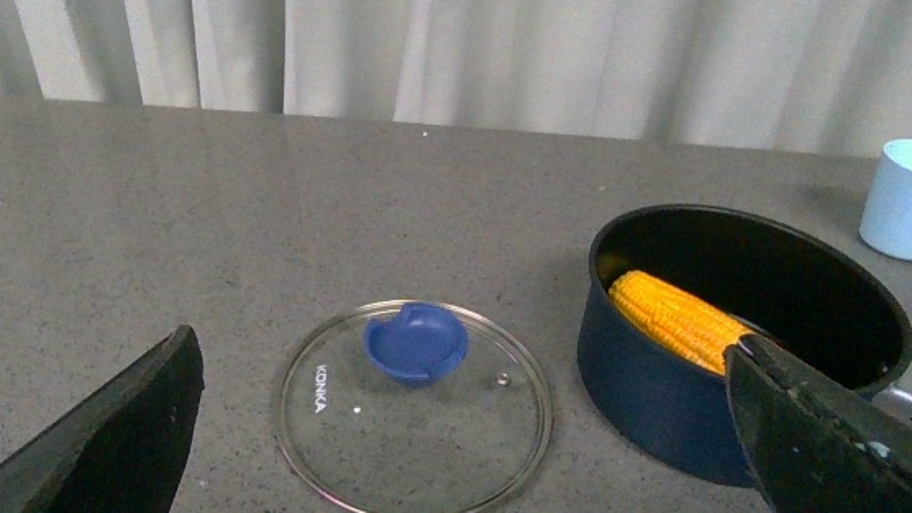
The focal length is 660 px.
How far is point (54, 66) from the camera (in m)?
0.77
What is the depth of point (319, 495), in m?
0.35
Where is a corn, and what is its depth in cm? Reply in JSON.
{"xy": [696, 330], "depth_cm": 37.7}
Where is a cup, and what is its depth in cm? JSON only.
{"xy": [893, 222], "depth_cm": 53.3}
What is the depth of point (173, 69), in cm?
74.8
